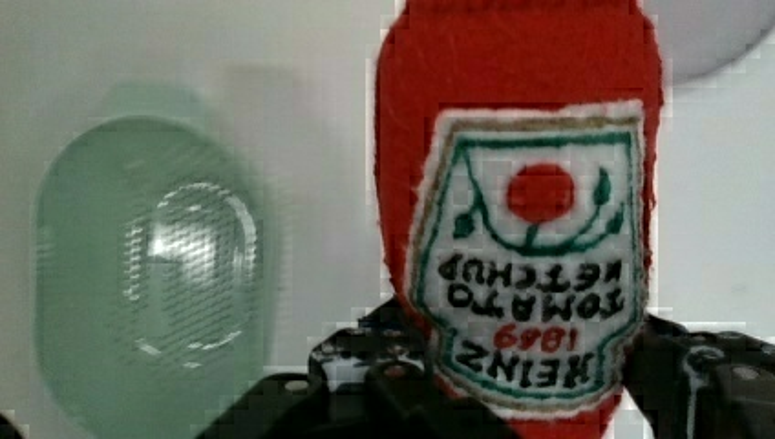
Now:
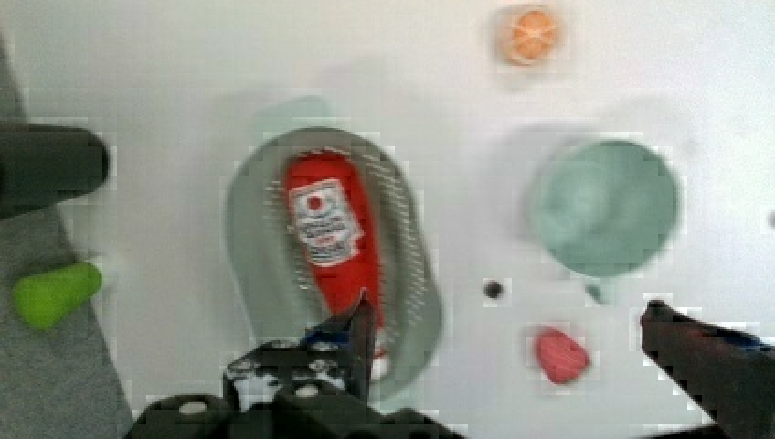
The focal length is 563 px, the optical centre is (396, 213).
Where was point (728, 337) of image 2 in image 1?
on the gripper
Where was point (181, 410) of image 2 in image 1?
on the gripper
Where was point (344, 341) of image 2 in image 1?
on the gripper
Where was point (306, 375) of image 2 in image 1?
on the gripper
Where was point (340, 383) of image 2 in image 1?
on the gripper
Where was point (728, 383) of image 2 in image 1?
on the gripper
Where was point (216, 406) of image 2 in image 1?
on the gripper
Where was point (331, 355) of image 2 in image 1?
on the gripper
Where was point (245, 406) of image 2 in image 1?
on the gripper
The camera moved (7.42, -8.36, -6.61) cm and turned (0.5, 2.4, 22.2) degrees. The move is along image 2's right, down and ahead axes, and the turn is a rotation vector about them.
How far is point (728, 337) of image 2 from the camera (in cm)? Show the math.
Match in image 1: it moves with the camera, so can't triangulate
Depth ≈ 13.3 cm
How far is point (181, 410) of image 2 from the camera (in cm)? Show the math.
Match in image 1: it moves with the camera, so can't triangulate
Depth ≈ 9.6 cm
